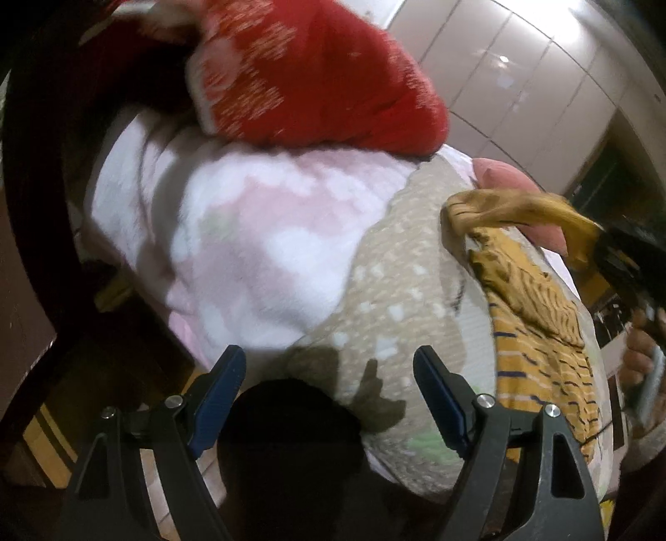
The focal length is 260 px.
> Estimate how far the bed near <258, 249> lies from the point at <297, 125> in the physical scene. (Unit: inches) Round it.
7 in
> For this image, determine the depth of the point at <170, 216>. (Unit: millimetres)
208 mm
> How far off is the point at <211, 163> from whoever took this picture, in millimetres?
207 mm
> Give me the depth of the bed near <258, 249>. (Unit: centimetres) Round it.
19 cm
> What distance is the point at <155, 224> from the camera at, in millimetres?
218 mm
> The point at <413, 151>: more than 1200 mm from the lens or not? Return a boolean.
False
